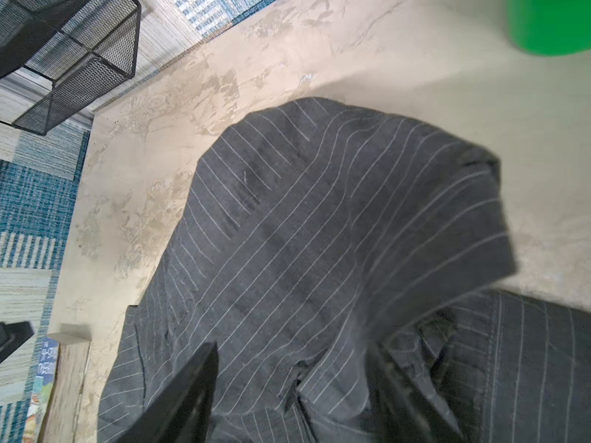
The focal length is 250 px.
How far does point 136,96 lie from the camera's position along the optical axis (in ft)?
1.693

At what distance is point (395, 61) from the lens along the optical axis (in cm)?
24.7

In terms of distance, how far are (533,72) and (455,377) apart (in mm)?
219

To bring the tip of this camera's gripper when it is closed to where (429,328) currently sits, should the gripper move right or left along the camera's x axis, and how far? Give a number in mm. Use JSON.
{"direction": "right", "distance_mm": 96}

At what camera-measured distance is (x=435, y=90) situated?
22.3 centimetres

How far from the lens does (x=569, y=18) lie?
15.0cm

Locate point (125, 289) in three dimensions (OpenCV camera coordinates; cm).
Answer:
(-27.7, 10.3, 40.1)

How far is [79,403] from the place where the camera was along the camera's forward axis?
39.8 cm

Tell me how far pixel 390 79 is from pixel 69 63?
61.0 centimetres

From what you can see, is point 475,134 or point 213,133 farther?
point 213,133

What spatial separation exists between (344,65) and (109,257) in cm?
47.7

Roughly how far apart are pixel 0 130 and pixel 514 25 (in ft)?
2.850

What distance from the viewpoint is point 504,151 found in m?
0.191

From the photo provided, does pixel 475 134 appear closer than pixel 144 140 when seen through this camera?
Yes

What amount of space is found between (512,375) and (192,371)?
0.197 m

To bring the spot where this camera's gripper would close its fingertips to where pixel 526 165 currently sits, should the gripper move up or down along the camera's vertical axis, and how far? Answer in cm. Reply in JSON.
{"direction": "up", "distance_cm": 8.8}

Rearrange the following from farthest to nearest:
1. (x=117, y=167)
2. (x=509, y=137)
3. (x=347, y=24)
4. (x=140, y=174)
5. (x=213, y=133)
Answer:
(x=117, y=167) → (x=140, y=174) → (x=213, y=133) → (x=347, y=24) → (x=509, y=137)

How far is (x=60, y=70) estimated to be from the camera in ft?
1.620

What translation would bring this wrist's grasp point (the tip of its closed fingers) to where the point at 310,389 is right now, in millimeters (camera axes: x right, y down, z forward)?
(13, 69, 95)

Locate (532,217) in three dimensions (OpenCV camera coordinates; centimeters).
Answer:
(16.5, -0.2, 17.6)

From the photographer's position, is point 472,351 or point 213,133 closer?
point 472,351

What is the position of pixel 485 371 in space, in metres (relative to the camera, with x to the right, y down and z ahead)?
(0.127, 0.094, 0.169)

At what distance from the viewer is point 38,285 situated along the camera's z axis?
557 mm

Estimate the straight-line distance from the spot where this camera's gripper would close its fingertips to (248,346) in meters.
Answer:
0.136

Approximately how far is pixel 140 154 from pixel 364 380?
496 mm

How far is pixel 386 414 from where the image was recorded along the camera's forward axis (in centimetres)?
7.8

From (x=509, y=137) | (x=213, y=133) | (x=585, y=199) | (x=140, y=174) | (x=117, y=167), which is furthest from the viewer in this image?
(x=117, y=167)
